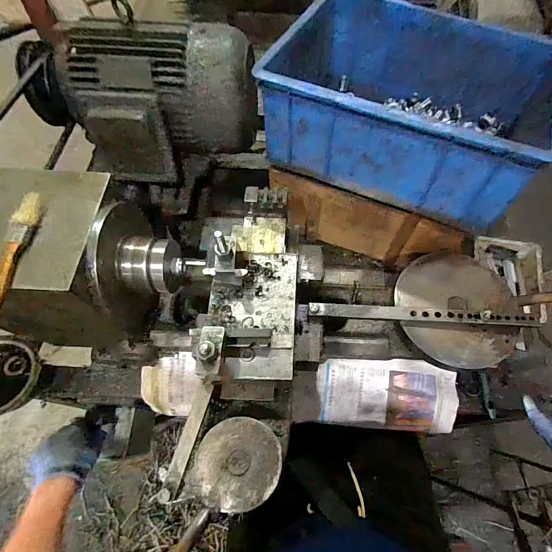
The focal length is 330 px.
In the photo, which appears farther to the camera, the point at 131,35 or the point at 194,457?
the point at 131,35

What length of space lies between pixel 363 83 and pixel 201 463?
73.3cm

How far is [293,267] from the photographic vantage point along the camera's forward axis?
453mm

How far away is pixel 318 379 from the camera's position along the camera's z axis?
540 millimetres

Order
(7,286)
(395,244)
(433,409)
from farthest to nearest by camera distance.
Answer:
(395,244)
(433,409)
(7,286)

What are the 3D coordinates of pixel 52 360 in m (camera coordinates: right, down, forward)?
(-0.394, 0.156, 0.602)

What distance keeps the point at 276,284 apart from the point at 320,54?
499mm

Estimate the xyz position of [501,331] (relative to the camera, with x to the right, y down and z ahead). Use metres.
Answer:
(0.331, 0.082, 0.446)

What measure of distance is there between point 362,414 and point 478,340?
22.0 centimetres

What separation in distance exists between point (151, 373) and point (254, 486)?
30.0 cm

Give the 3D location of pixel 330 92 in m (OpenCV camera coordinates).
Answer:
(0.071, -0.228, 0.436)

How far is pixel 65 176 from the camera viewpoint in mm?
411

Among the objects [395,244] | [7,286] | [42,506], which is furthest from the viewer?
[395,244]

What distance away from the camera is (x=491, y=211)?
1.489ft

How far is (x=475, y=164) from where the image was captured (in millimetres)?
417

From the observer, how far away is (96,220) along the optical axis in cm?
38.4

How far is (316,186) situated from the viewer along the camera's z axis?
58.2 centimetres

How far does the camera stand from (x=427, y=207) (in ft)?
1.652

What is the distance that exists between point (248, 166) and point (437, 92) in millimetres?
445

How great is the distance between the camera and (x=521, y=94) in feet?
1.894

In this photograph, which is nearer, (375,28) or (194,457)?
(194,457)

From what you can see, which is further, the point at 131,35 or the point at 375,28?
the point at 375,28

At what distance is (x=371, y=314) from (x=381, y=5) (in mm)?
532
